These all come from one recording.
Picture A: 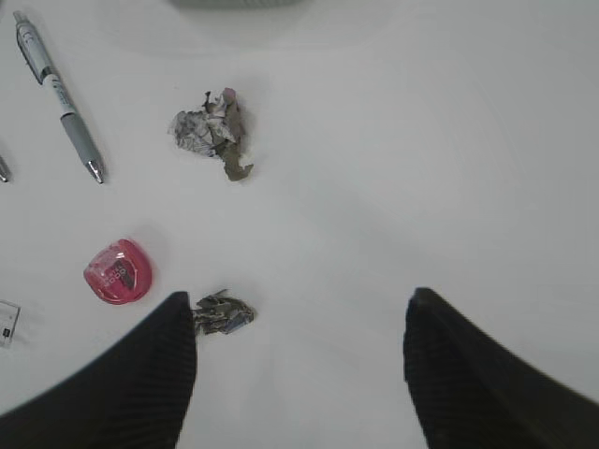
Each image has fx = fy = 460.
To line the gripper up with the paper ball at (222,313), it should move 5 centimetres to the left and 11 centimetres down.
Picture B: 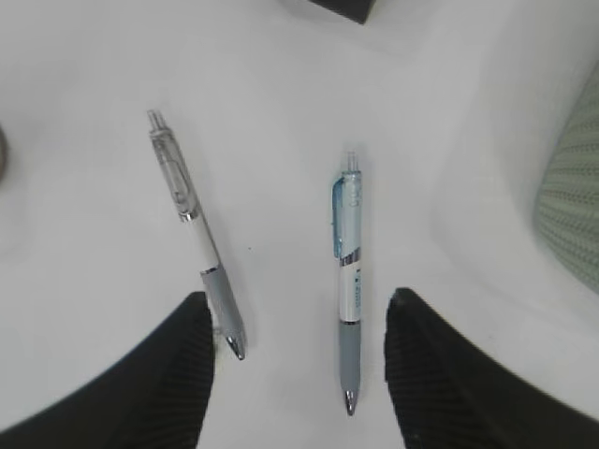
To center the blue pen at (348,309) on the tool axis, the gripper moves 3 centimetres to the right and 8 centimetres down.
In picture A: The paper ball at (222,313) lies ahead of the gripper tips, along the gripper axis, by 15 centimetres.
